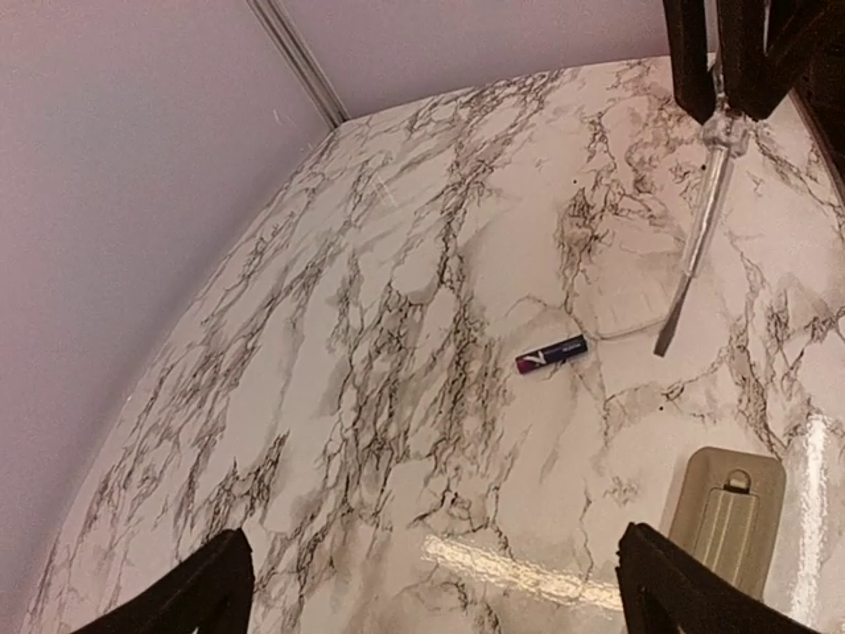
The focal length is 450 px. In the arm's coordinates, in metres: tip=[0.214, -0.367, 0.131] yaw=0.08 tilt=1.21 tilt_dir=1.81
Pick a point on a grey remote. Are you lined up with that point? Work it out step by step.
Grey remote: pixel (726, 522)
Going straight down, the gripper lands at: (542, 608)
Offset right in the image ≈ 0.086 m
Offset up in the image ≈ 0.014 m
Image right, in the arm's axes = (cos(yaw), sin(yaw)) = (cos(0.08), sin(0.08)) = (0.997, 0.080)
Image up, in the arm's axes = (-sin(yaw), cos(yaw)) = (-0.080, 0.997)
Move = offset right · image right + offset up · image up = 0.086 · (0.997, 0.080) + 0.014 · (-0.080, 0.997) = (0.085, 0.021) m
Target = tip + move = (0.214, -0.367) + (0.085, 0.021) = (0.299, -0.346) m
Length of the move = √(0.085² + 0.021²) = 0.088 m
Lined up (within 0.02 m)? 0.088 ≥ 0.02, so no
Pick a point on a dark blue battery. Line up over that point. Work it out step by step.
Dark blue battery: pixel (553, 354)
Going straight down, the gripper lands at: (542, 608)
Offset right in the image ≈ 0.028 m
Offset up in the image ≈ 0.137 m
Image right, in the arm's axes = (cos(yaw), sin(yaw)) = (cos(0.08), sin(0.08)) = (0.997, 0.080)
Image up, in the arm's axes = (-sin(yaw), cos(yaw)) = (-0.080, 0.997)
Move = offset right · image right + offset up · image up = 0.028 · (0.997, 0.080) + 0.137 · (-0.080, 0.997) = (0.017, 0.139) m
Target = tip + move = (0.214, -0.367) + (0.017, 0.139) = (0.231, -0.228) m
Length of the move = √(0.017² + 0.139²) = 0.140 m
Lined up before moving (within 0.02 m)? 0.140 ≥ 0.02, so no
